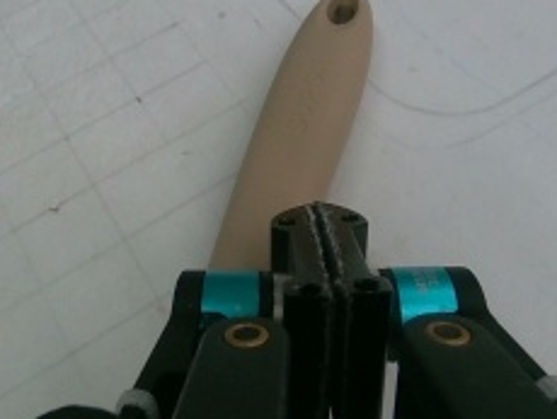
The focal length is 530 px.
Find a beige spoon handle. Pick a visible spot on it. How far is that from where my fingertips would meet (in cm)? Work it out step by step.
Where the fingertips would meet: at (300, 262), depth: about 11.2 cm
Beige spoon handle: at (303, 127), depth: about 12.3 cm
Ahead = object depth - fingertip depth = 12.3 - 11.2 = 1.1 cm
Right of the fingertips: about 0.2 cm
Down from the fingertips: about -3.1 cm
Total distance = sqrt(ahead^2 + right^2 + down^2) = sqrt(1.1^2 + 0.2^2 + (-3.1)^2) = 3.3 cm
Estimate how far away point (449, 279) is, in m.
0.076
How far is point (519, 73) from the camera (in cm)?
14.7
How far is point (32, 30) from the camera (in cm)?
16.9
